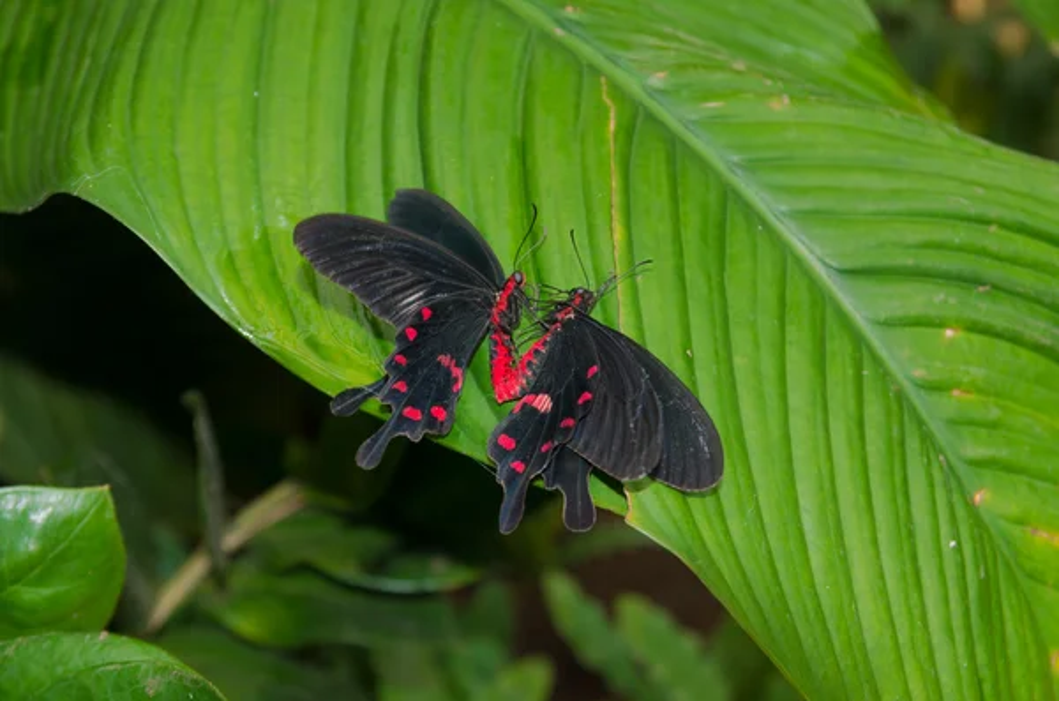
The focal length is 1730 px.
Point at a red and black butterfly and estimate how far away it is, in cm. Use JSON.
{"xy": [422, 306], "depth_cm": 41.5}
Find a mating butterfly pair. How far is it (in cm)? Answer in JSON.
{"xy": [546, 384], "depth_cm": 40.7}
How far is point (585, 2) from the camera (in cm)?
45.5
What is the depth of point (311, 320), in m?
0.408
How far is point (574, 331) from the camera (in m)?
0.412
